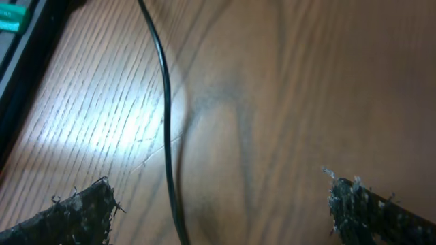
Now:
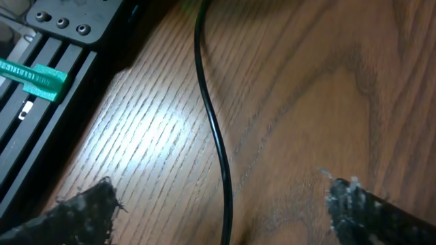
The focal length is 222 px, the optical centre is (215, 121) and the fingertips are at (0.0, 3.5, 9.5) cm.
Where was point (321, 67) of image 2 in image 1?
out of view
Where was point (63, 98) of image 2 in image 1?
[25, 29]
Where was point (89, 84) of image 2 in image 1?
[47, 20]
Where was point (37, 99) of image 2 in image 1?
[3, 32]
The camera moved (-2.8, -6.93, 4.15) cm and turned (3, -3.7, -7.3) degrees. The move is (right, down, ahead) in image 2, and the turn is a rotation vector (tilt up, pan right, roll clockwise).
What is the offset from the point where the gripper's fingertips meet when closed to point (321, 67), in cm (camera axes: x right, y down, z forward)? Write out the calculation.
Match in image 1: out of view, so can't triangulate
Depth ≈ 16.2 cm
Right of the camera = (x − centre x) × depth / focal length = (321 − 215) × 16.2 / 222 = 7.7 cm
Down from the camera = (y − centre y) × depth / focal length = (67 − 121) × 16.2 / 222 = -3.9 cm
Offset = (right, down, depth) − fingertips = (7.7, -3.9, 16.2) − (0.0, 3.5, 9.5) = (7.7, -7.4, 6.7) cm
Would closing now pinch that exact spot? no
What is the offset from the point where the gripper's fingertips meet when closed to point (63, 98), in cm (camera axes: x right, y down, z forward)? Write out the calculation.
Match in image 1: (25, 29)
Lens distortion: small
With the camera's turn undone = (25, 29) rotated by (-3, 3.7, 7.3) degrees = (64, 26)
Parallax in y = 26 − 98 = -72 px
Pixels from centre = 26 − 121 = -95 px
Depth = (focal length × move down − pixels from centre × move ahead) / parallax = (222 × (-6.93) − (-95) × 4.15) / (-72) = (-1538.46 − (-394.25)) / (-72) = -1144.21 / (-72) = 15.9 cm
Right of the camera ≈ -11.1 cm
Down from the camera ≈ -1.7 cm
Offset = (right, down, depth) − fingertips = (-11.1, -1.7, 15.9) − (0.0, 3.5, 9.5) = (-11.1, -5.2, 6.4) cm
Would closing now pinch that exact spot? no
